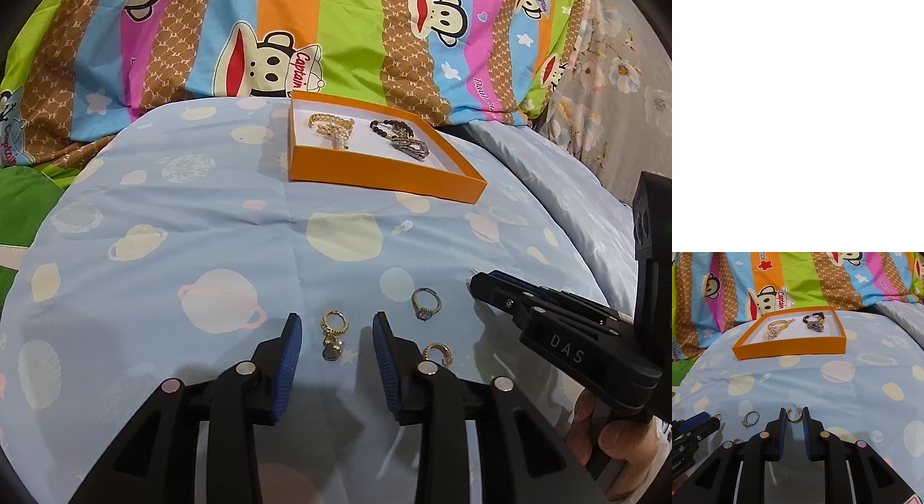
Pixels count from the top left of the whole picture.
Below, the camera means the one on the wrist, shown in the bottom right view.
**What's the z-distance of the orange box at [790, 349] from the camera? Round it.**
20 centimeters

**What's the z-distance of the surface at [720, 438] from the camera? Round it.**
12 centimeters

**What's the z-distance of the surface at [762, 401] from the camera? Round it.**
15 centimeters

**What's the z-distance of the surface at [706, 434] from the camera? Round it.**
10 centimeters

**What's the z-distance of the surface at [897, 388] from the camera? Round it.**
12 centimeters

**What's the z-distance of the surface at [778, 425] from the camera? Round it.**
9 centimeters

